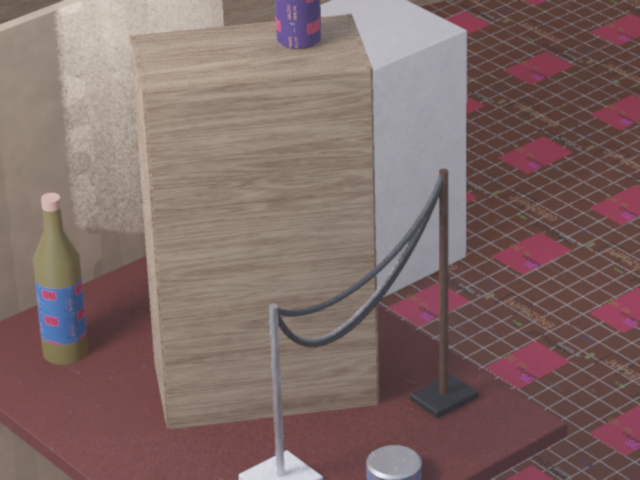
lens-to-bottle near (59, 290) distance:
13.7 ft
nearer item, the surface at (420, 398) vs the surface at (626, 200):
the surface at (420, 398)
the surface at (201, 288) ↔ the can near (394, 464) distance:
1.3 ft
the surface at (429, 478) depth:
13.0 ft
the surface at (183, 402) distance to camera:
13.4 ft
est. distance the bottle near (59, 290) to the surface at (183, 402):
1.0 ft
estimated depth of the can near (394, 464):
12.9 ft
the surface at (604, 461) depth value:
16.6 ft
